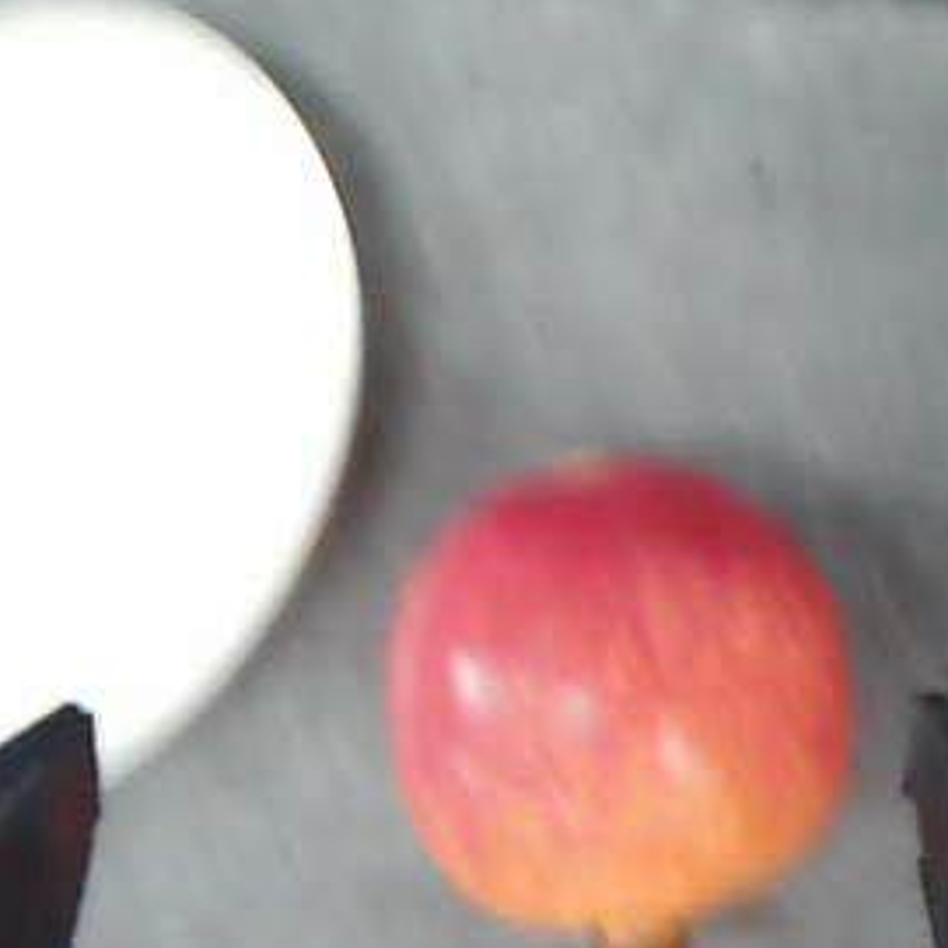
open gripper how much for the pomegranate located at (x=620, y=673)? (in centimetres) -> About 7.6 centimetres
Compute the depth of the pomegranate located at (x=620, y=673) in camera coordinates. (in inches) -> About 9.2 inches
